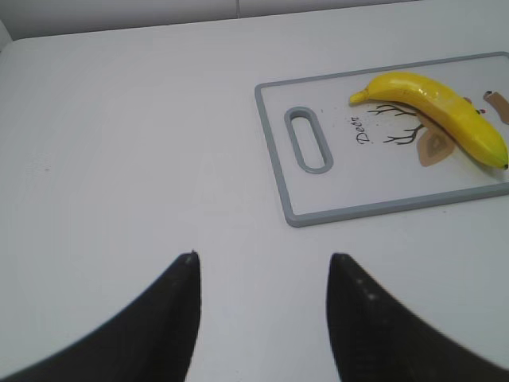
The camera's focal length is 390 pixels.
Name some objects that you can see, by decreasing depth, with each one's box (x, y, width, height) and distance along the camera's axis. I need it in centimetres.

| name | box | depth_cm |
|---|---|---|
| yellow banana | [350, 72, 158, 98] | 44.0 |
| white cutting board | [256, 53, 253, 173] | 42.7 |

